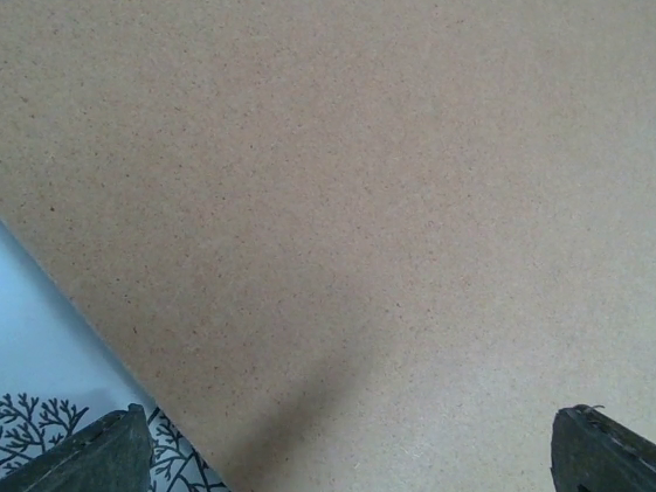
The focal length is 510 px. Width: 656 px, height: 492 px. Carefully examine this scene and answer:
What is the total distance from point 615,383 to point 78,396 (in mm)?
167

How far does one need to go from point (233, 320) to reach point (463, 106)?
0.098 meters

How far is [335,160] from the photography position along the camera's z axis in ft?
0.432

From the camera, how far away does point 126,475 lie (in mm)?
87

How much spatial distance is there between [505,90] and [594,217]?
0.057 metres

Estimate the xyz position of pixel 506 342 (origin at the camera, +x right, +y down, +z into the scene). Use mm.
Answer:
(54, 29, 150)

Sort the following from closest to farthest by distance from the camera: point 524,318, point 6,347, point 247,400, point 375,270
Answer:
1. point 6,347
2. point 247,400
3. point 375,270
4. point 524,318

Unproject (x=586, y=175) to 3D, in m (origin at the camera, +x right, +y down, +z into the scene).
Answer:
(0.094, -0.026, 0.182)

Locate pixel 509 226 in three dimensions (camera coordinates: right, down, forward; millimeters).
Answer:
(57, -6, 159)

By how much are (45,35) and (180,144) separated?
34mm

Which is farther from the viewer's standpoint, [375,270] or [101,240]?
[375,270]

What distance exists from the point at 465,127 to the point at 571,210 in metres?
0.052

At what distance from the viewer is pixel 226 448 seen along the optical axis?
108mm

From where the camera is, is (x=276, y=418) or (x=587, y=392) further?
(x=587, y=392)

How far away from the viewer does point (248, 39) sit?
0.413 ft

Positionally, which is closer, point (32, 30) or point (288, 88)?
point (32, 30)

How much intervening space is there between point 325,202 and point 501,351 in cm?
7.0

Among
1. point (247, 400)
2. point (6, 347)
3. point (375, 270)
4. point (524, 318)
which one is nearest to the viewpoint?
point (6, 347)

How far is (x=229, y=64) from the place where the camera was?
122 millimetres

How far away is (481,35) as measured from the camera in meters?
0.167

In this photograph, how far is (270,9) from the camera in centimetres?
13.0

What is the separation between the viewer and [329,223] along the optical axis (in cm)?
12.8

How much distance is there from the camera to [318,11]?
0.137m
